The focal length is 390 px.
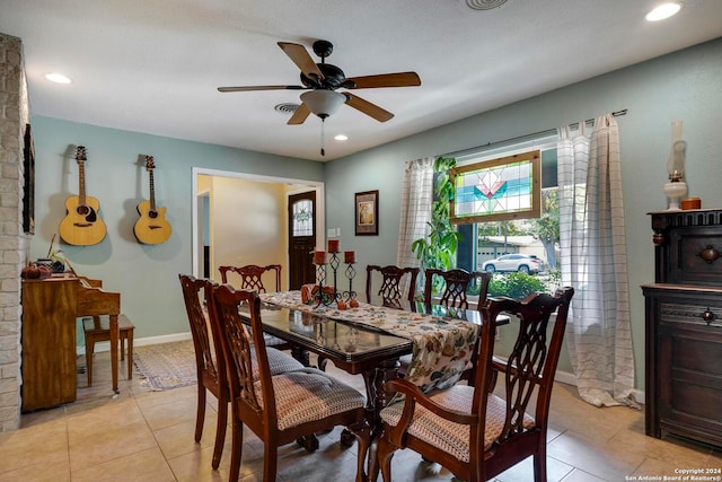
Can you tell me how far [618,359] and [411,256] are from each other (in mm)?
2141

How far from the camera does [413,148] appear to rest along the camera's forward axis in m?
4.57

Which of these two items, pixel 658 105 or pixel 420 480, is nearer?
pixel 420 480

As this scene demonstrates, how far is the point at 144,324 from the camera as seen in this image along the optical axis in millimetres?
4422

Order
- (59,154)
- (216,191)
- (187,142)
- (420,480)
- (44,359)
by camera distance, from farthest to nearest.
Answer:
(216,191) > (187,142) > (59,154) > (44,359) > (420,480)

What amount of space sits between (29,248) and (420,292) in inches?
153

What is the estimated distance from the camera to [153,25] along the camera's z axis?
2.29 meters

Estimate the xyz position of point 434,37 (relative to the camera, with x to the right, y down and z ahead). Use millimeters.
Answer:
(460, -1264, 2432)

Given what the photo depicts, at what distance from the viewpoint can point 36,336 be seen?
8.79ft

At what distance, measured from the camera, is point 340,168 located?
5.69 meters

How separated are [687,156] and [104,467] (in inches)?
156

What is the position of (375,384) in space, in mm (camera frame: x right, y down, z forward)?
(67, 681, 1856)

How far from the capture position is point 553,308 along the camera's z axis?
1.39 m

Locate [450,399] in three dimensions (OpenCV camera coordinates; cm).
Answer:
(39, 68, 168)

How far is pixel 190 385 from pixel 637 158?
384cm

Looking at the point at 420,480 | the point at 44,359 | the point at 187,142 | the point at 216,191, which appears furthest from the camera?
the point at 216,191

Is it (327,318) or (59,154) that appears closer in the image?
(327,318)

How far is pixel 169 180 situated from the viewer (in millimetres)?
4578

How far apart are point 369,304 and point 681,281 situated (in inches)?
76.8

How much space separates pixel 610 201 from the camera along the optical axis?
9.48ft

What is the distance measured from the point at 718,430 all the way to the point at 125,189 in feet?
17.3

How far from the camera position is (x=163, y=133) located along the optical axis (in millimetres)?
4441
